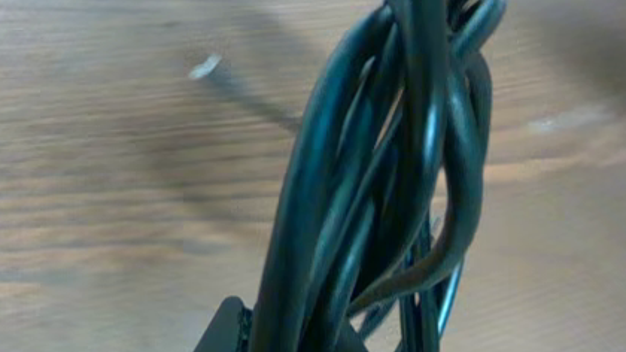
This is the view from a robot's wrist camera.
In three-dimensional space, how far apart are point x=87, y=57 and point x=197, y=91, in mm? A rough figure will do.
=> 82
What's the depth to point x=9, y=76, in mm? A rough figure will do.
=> 312
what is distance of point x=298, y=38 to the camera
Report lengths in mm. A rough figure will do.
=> 387
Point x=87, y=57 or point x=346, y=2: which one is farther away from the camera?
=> point x=346, y=2
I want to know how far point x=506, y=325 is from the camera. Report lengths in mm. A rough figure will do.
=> 358
